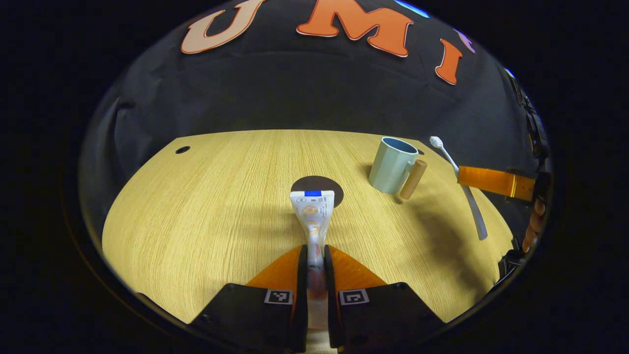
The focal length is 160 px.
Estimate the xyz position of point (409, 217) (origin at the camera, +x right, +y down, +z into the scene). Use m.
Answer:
(0.160, 0.069, 0.223)

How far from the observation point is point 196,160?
314 millimetres

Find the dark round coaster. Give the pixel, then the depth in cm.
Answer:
[328,185], 27.8 cm

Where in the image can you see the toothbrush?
[474, 210]

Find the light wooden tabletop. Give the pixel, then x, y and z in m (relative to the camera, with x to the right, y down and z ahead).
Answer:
(206, 216), at (-0.162, 0.060, 0.191)

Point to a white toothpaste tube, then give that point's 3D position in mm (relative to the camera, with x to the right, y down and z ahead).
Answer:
(313, 214), at (-1, 34, 142)

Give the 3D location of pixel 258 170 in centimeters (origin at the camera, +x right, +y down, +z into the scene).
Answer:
(-11.2, -2.5, 30.0)

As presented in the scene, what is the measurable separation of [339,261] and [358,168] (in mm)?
264

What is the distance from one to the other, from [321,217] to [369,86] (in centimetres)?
54.7

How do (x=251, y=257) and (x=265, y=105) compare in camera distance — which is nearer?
(x=251, y=257)

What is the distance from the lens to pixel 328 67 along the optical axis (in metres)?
0.363

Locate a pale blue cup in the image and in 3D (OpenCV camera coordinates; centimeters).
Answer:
(392, 164), at (12.7, -3.0, 23.2)

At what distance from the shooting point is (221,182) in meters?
0.258

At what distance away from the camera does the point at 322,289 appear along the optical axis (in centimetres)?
8.3

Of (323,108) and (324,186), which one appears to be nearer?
(324,186)

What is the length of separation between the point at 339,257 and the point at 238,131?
56.9 cm

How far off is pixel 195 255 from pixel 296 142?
1.267ft

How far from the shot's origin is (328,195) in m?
0.150

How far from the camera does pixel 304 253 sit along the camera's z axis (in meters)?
0.120

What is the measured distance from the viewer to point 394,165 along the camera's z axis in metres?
0.230

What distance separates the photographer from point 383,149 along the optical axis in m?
0.236

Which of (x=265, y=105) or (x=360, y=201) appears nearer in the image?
(x=360, y=201)
